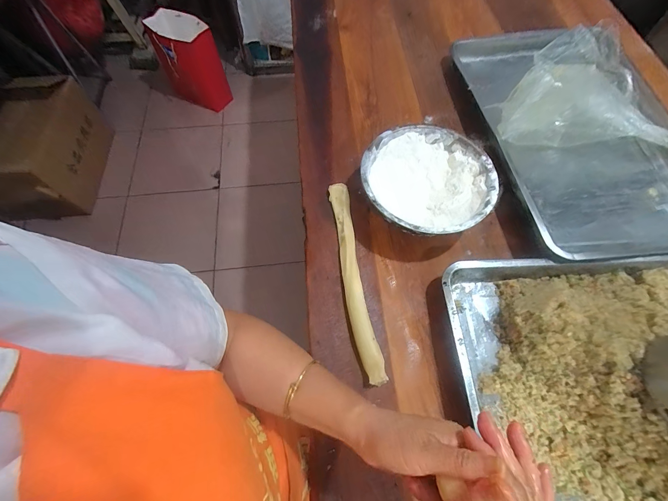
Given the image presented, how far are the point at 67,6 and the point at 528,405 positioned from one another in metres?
2.192

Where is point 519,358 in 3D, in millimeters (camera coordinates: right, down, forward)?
(275, 161, 436)

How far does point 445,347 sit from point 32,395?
1.480 ft

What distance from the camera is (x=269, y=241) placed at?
4.173 ft

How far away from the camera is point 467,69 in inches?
29.19

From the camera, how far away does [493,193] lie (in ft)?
1.571

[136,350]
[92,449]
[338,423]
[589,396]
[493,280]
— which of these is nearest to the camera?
[92,449]

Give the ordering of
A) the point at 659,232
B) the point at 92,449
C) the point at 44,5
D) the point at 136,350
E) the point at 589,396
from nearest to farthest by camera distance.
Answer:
1. the point at 92,449
2. the point at 136,350
3. the point at 589,396
4. the point at 659,232
5. the point at 44,5

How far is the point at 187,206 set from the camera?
4.756ft

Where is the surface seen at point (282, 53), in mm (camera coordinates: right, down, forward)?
(-281, -1083, 1617)

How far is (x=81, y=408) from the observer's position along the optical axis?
0.148 meters

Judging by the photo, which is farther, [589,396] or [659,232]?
[659,232]

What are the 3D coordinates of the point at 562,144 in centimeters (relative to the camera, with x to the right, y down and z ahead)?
(47.4, -21.9, 60.9)

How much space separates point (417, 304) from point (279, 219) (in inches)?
37.93

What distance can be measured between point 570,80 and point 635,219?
294mm

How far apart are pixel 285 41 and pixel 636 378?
6.023 ft

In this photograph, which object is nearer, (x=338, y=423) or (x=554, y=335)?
(x=338, y=423)

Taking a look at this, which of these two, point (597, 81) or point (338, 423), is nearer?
point (338, 423)

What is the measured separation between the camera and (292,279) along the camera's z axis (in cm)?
124.2

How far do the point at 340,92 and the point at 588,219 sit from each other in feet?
1.887

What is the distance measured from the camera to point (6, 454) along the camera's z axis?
0.126 meters

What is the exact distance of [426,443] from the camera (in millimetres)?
242

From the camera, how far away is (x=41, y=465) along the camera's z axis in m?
0.131
